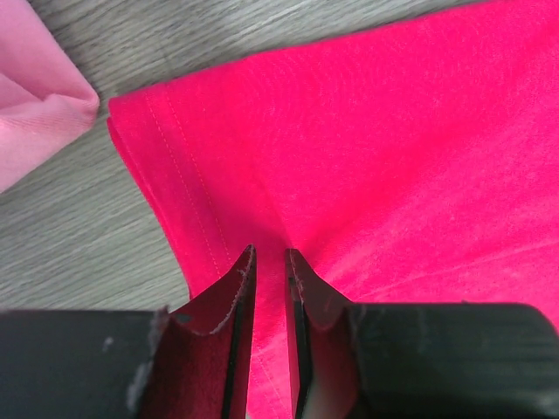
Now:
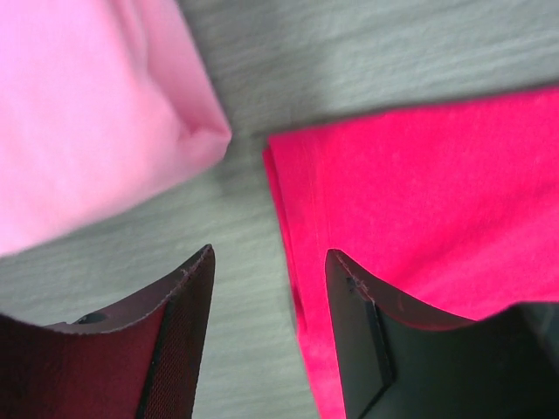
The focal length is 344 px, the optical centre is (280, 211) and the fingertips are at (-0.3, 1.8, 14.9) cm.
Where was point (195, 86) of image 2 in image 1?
[29, 42]
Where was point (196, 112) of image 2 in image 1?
[38, 71]
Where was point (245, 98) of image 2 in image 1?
[105, 48]
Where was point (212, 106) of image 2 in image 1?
[60, 64]
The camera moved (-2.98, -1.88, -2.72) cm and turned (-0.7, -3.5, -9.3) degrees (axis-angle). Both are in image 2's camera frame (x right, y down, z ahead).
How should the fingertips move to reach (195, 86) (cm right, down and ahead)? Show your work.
Match in image 1: (29, 42)
Lens distortion: small
Without the rotation = (29, 42) rotated by (0.7, 3.5, 9.3) degrees = (88, 8)
Parallax in x = 88 − 195 = -107 px
Pixels from centre = 88 − 280 = -192 px
Depth = (focal length × move right − pixels from centre × move ahead) / parallax = (344 × (-2.98) − (-192) × (-2.72)) / (-107) = (-1025.12 − 522.24) / (-107) = -1547.36 / (-107) = 14.5 cm
Right of the camera = (x − centre x) × depth / focal length = (195 − 280) × 14.5 / 344 = -3.6 cm
Down from the camera = (y − centre y) × depth / focal length = (86 − 211) × 14.5 / 344 = -5.3 cm
Offset = (right, down, depth) − fingertips = (-3.6, -5.3, 14.5) − (-0.3, 1.8, 14.9) = (-3.3, -7.1, -0.4) cm
Between the fingers? no
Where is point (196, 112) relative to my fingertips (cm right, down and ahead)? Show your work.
Match in image 1: (38, 71)
Lens distortion: small
Without the rotation = (38, 71) rotated by (0.7, 3.5, 9.3) degrees = (92, 37)
Parallax in x = 92 − 196 = -104 px
Pixels from centre = 92 − 280 = -188 px
Depth = (focal length × move right − pixels from centre × move ahead) / parallax = (344 × (-2.98) − (-188) × (-2.72)) / (-104) = (-1025.12 − 511.36) / (-104) = -1536.48 / (-104) = 14.8 cm
Right of the camera = (x − centre x) × depth / focal length = (196 − 280) × 14.8 / 344 = -3.6 cm
Down from the camera = (y − centre y) × depth / focal length = (112 − 211) × 14.8 / 344 = -4.3 cm
Offset = (right, down, depth) − fingertips = (-3.6, -4.3, 14.8) − (-0.3, 1.8, 14.9) = (-3.3, -6.1, -0.1) cm
Between the fingers? no
